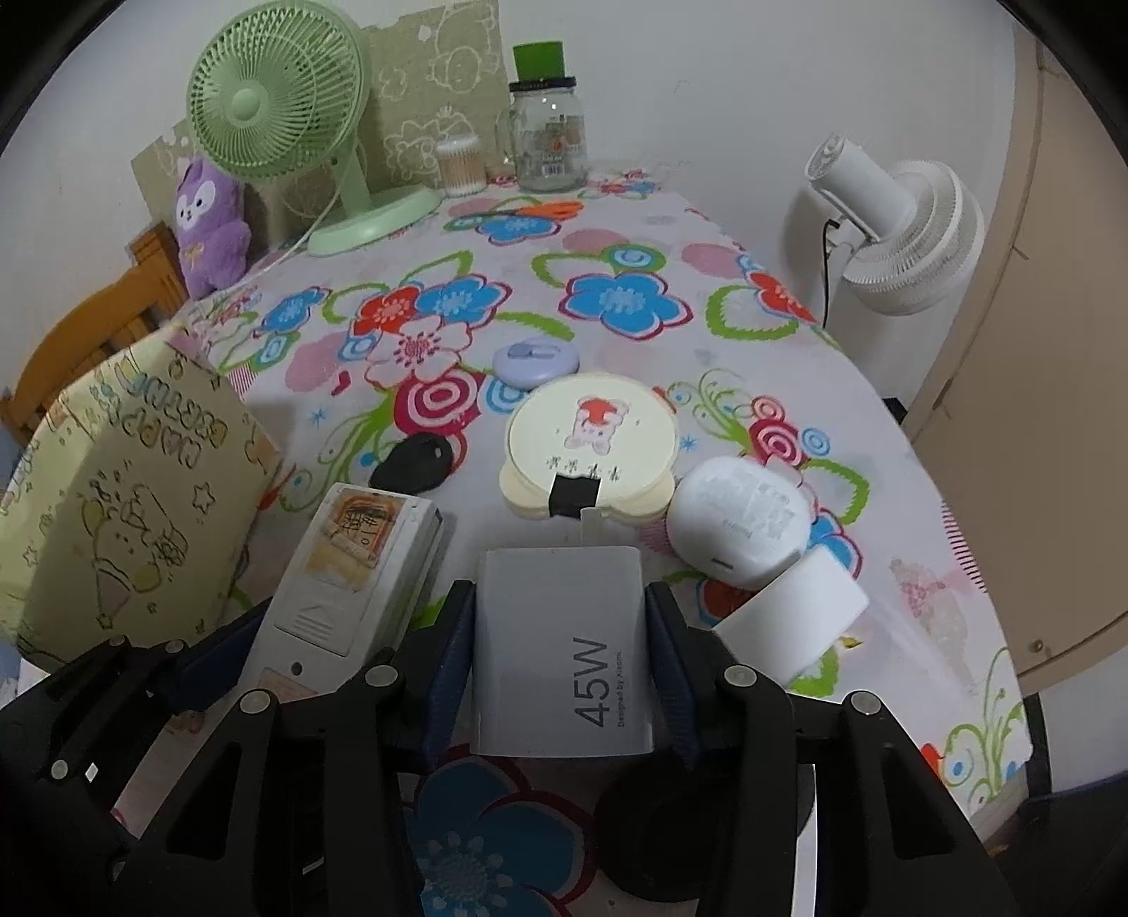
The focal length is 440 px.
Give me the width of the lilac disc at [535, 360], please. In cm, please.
My estimate is 4 centimeters.

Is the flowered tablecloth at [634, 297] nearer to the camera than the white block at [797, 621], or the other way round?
Closer: the white block

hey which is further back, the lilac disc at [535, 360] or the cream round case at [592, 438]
It's the lilac disc.

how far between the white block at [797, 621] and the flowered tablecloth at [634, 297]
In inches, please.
Roughly 9 inches in a straight line.

